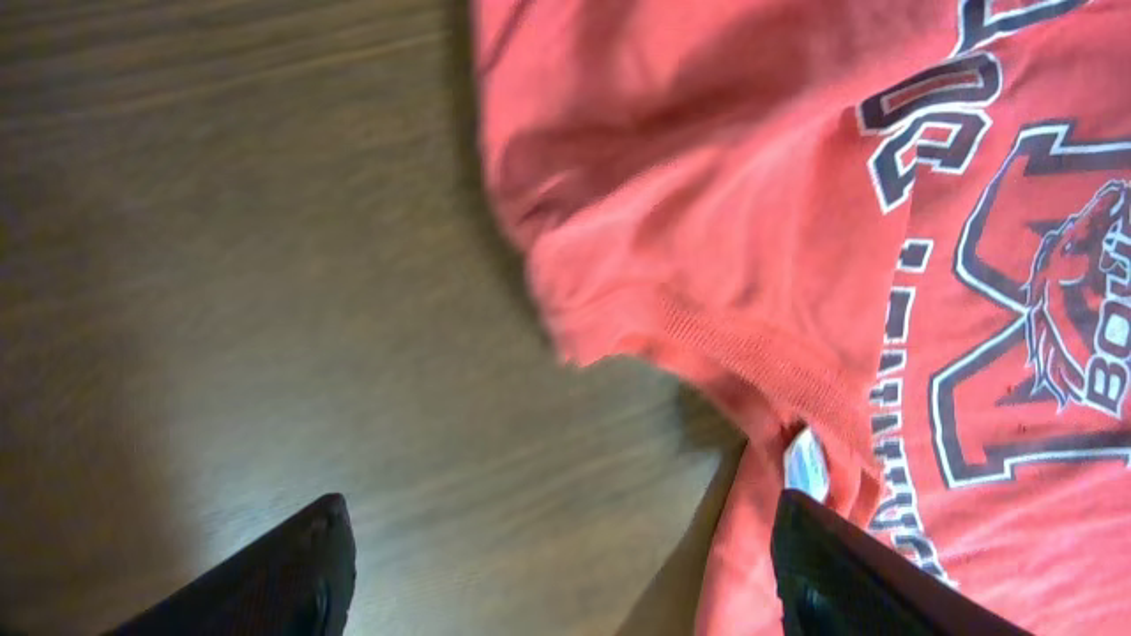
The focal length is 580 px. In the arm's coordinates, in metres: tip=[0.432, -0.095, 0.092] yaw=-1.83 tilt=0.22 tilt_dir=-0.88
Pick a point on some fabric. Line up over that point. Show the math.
Fabric: at (806, 182)
Going straight down, the gripper lands at: (525, 334)
Gap right in the picture ≈ 0.094 m
Gap up in the picture ≈ 0.050 m
Picture right, in the arm's axes = (cos(yaw), sin(yaw)) = (cos(-1.83), sin(-1.83)) = (-0.256, -0.967)
Picture up, in the arm's axes = (-sin(yaw), cos(yaw)) = (0.967, -0.256)
Move = gap right × picture right + gap up × picture up = 0.094 × (-0.256, -0.967) + 0.050 × (0.967, -0.256) = (0.024, -0.104) m
Goal = tip + move = (0.432, -0.095) + (0.024, -0.104) = (0.456, -0.199) m
Length of the move = √(0.024² + (-0.104)²) = 0.107 m
Already lined up (within 0.02 m)? 0.107 ≥ 0.02, so no
